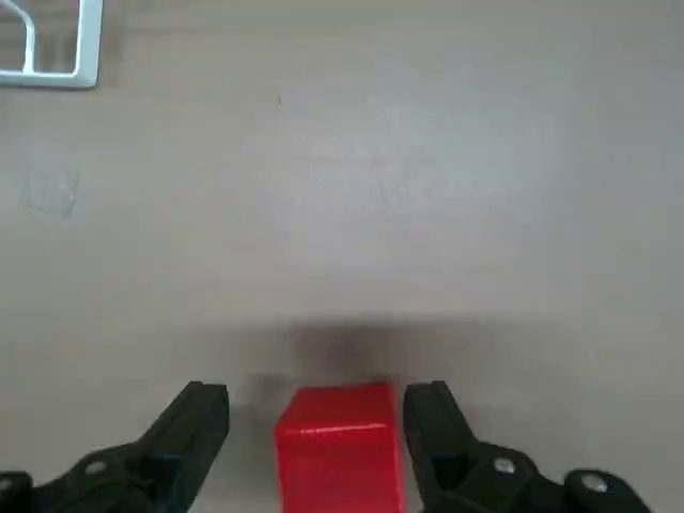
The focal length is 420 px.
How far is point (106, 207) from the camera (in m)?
0.215
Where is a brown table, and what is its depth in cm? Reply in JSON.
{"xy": [426, 191], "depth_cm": 20.2}
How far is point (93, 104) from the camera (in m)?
0.216
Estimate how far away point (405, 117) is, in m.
0.203
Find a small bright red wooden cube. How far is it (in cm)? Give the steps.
Pixel: (339, 444)
Endpoints: (274, 454), (400, 446)
Span in pixels = sqrt((400 - 274)^2 + (454 - 446)^2) = 126 px
Real span: about 4.6 cm
Depth = focal length * real span / span in pixels = 420 * 4.6 / 126 = 15.3 cm
